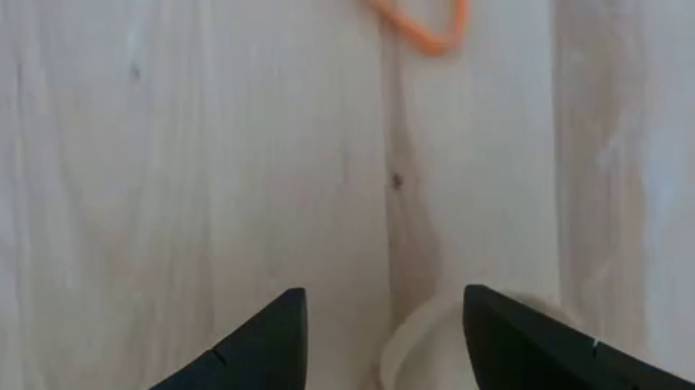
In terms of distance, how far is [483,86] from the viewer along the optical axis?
13.3 cm

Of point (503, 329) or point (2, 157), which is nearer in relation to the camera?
point (503, 329)

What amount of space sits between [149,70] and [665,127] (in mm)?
146

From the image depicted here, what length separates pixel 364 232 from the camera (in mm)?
127

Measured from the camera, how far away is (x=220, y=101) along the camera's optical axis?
0.123 metres

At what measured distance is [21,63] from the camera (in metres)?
0.117

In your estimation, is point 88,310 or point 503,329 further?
point 88,310

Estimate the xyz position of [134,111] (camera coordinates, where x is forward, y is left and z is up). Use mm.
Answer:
(120, 54, 21)

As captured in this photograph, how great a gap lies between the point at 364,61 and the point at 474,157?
0.130ft

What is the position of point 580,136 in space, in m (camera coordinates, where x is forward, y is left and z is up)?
(0.136, -0.067, 0.017)

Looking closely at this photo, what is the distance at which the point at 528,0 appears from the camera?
0.136 m

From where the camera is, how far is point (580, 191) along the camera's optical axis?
0.445 feet

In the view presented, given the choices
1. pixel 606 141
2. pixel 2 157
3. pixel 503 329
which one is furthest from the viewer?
pixel 606 141

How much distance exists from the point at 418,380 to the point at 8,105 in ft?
0.420

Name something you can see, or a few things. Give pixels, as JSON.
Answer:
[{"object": "pale tan band", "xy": [389, 367]}]

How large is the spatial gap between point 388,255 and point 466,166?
3.3cm

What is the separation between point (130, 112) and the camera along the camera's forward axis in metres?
0.120

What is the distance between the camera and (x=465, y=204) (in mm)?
131
